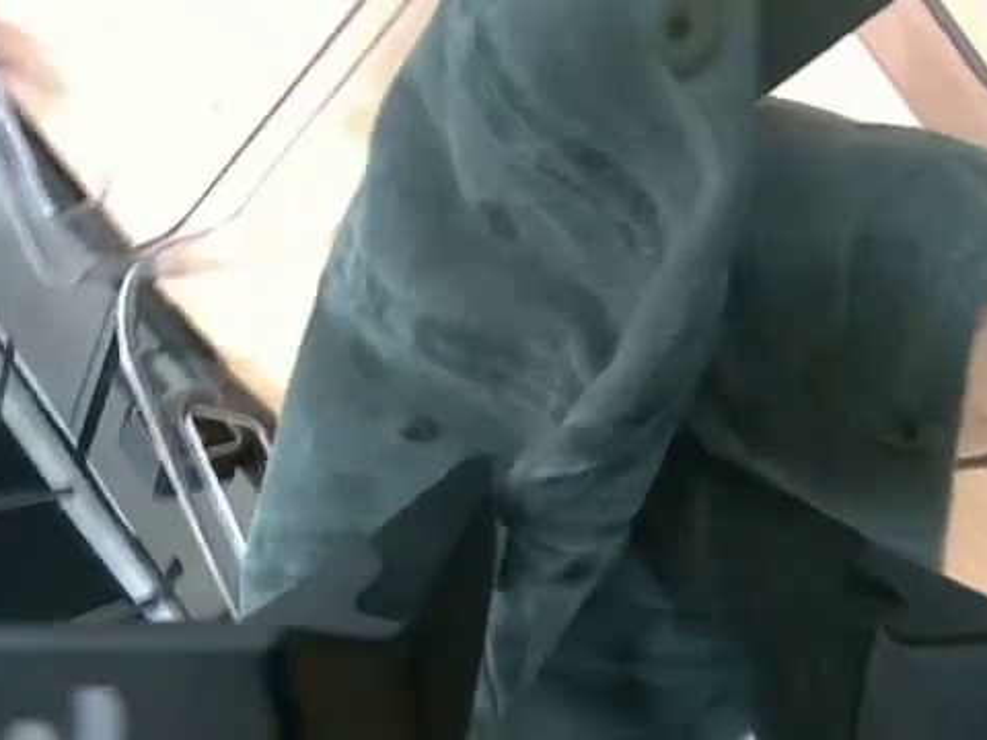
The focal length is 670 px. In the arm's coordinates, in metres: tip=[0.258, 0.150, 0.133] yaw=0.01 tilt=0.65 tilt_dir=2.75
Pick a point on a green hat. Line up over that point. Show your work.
Green hat: at (671, 329)
Where the gripper would land: (612, 486)
Gap right in the image: about 0.015 m
Gap up in the image: about 0.027 m
Image right, in the arm's axes = (cos(yaw), sin(yaw)) = (cos(0.01), sin(0.01)) = (1.000, 0.010)
Image up, in the arm's axes = (-sin(yaw), cos(yaw)) = (-0.010, 1.000)
Move = gap right * image right + gap up * image up = 0.015 * (1.000, 0.010) + 0.027 * (-0.010, 1.000) = (0.015, 0.027) m
Goal = tip + move = (0.258, 0.150) + (0.015, 0.027) = (0.273, 0.177) m
Length of the move = sqrt(0.015^2 + 0.027^2) = 0.031 m
Lined up before the move (within 0.02 m)? 0.031 >= 0.02, so no
